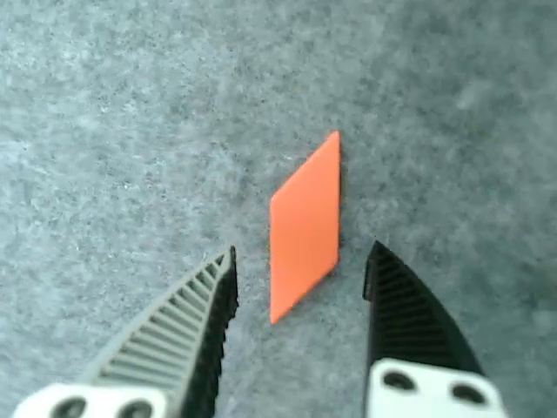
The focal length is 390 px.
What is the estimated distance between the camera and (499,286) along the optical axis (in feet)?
0.492

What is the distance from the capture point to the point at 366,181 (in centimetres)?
14.9

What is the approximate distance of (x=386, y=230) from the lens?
0.150m

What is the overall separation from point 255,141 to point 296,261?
48 millimetres

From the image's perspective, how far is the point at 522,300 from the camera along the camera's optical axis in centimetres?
15.0

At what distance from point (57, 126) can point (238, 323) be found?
4.14 inches

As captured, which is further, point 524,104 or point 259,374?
point 259,374

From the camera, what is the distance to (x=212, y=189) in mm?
153

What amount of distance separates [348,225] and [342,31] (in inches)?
2.78

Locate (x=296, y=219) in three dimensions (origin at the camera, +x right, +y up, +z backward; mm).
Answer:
(7, -4, -148)

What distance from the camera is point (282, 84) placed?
0.479 ft

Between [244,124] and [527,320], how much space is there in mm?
132

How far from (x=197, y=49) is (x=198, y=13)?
0.041ft

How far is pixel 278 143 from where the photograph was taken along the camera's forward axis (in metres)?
0.149

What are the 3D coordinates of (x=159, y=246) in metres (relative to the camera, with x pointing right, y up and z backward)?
(-0.047, -0.015, -0.157)

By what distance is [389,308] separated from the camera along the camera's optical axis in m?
0.099

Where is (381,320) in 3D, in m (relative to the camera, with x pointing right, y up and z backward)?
(0.025, -0.026, -0.095)

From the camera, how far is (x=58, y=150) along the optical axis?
0.508 ft

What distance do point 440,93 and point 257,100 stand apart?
6.7 cm
